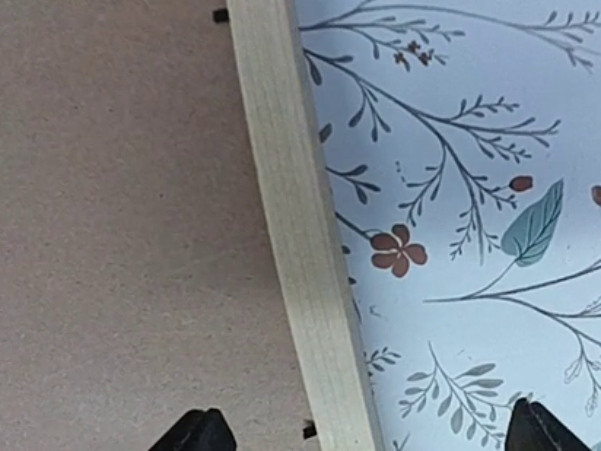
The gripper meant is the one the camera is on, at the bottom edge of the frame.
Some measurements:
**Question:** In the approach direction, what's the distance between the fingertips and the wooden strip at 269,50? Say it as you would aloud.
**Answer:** Ninety-three millimetres.

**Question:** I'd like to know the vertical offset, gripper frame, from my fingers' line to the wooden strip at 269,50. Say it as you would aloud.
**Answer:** Up: fifty-nine millimetres.

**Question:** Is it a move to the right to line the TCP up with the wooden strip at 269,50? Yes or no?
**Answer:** No.

